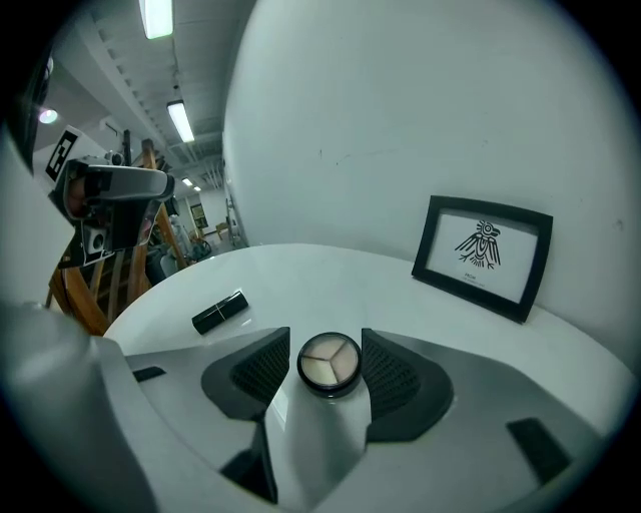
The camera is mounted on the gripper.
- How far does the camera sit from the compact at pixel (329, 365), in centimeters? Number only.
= 8.7
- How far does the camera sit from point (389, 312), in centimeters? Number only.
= 14.9
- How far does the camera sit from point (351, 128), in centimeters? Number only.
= 23.3
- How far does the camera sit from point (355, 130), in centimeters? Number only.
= 22.8
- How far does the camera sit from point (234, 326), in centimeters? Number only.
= 15.9
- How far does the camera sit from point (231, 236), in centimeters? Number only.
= 339.9
